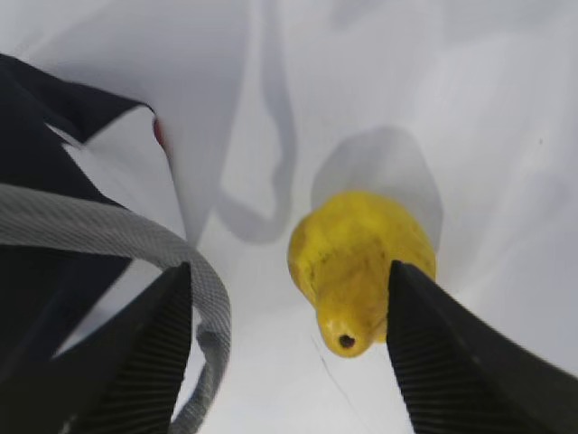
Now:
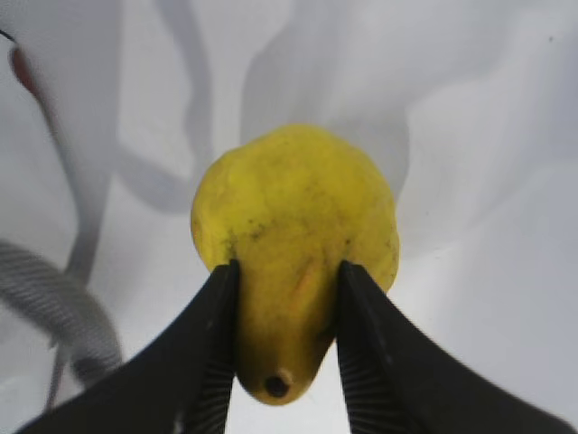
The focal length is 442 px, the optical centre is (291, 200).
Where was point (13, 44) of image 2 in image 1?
[154, 116]
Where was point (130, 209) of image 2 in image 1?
[223, 237]
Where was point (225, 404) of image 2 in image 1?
on the gripper
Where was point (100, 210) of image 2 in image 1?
[200, 236]
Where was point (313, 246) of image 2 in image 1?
[377, 257]
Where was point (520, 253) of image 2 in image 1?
[517, 292]
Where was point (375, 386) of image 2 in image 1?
on the gripper
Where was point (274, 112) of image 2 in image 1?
[338, 175]
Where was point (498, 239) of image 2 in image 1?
[501, 279]
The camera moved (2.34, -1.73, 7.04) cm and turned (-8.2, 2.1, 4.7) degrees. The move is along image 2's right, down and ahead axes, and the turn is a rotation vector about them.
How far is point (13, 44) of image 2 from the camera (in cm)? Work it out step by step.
Same point in image 1: (154, 116)
Lens distortion: small
Without the rotation = (154, 116) rotated by (8.2, -2.1, -4.7) degrees = (121, 60)
Disparity in x = 121 − 13 = 108 px
Pixels from centre = 121 − 291 = -170 px
Depth = (focal length × move right − pixels from centre × move ahead) / disparity = (442 × 2.34 − (-170) × 7.04) / 108 = (1034.28 − (-1196.8)) / 108 = 2231.08 / 108 = 20.7 cm
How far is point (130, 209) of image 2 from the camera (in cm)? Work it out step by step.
Same point in image 1: (223, 237)
Lens distortion: small
Without the rotation = (223, 237) rotated by (8.2, -2.1, -4.7) degrees = (207, 180)
Disparity in x = 207 − 130 = 77 px
Pixels from centre = 207 − 291 = -84 px
Depth = (focal length × move right − pixels from centre × move ahead) / disparity = (442 × 2.34 − (-84) × 7.04) / 77 = (1034.28 − (-591.36)) / 77 = 1625.64 / 77 = 21.1 cm
